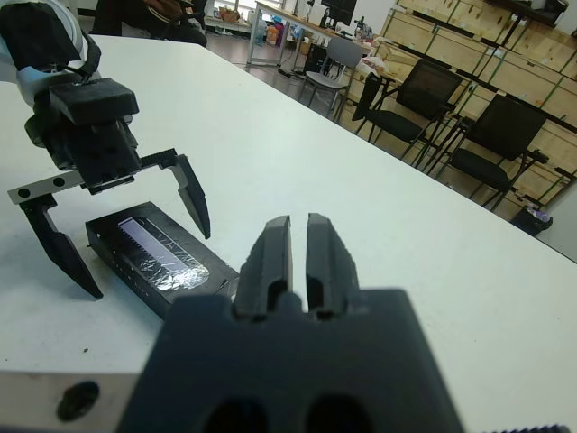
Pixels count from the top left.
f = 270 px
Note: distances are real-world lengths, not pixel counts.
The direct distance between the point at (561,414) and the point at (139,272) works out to 38.1 centimeters.
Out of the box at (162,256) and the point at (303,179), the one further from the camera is the point at (303,179).
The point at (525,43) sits 189.2 centimeters from the camera.
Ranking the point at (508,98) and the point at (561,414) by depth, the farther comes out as the point at (508,98).
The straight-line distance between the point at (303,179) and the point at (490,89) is 251.1 centimeters.
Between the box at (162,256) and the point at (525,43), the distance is 282.0 centimeters.
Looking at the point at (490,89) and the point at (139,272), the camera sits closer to the point at (139,272).
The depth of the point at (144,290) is 18.9 centimeters.
